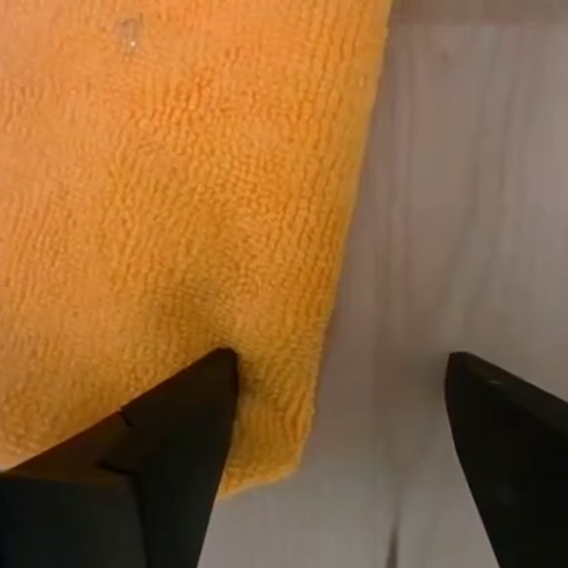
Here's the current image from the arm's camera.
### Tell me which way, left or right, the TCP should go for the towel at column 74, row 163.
Left.

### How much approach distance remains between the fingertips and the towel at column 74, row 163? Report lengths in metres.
0.016 metres.

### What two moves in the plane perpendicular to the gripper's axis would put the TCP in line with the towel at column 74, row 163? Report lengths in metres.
Left by 0.058 metres, up by 0.043 metres.

